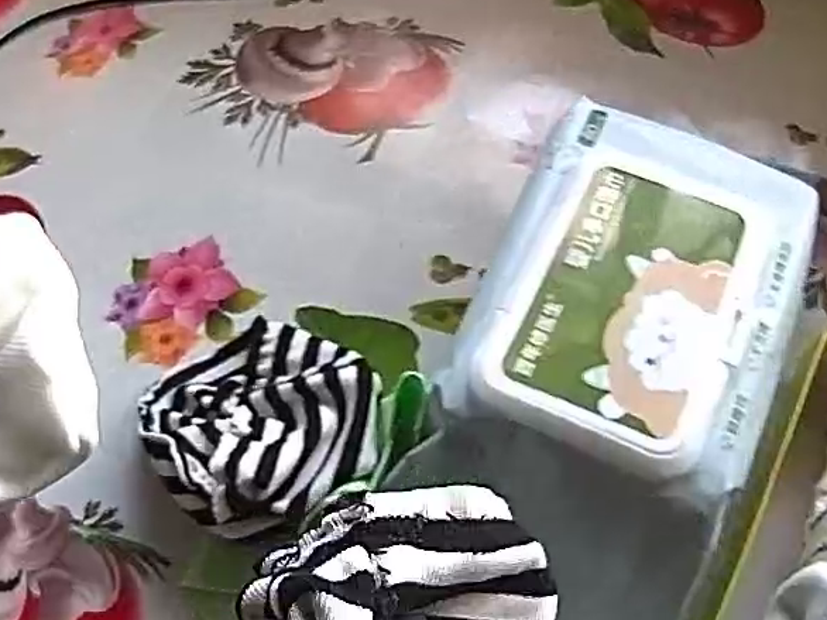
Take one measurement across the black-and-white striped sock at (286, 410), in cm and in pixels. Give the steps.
Actual span ≈ 7.1 cm
Endpoints: (172, 492), (361, 357)
Span in pixels = √((361 - 172)² + (492 - 357)²) = 232 px
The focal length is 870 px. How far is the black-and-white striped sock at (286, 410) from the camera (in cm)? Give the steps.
Depth = focal length · actual span / span in pixels = 870 · 7.1 / 232 = 26.6 cm
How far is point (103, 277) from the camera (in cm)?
33.9
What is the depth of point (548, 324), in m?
0.223
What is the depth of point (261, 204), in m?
0.339
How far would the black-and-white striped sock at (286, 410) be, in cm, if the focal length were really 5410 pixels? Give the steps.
Depth = focal length · actual span / span in pixels = 5410 · 7.1 / 232 = 165.6 cm
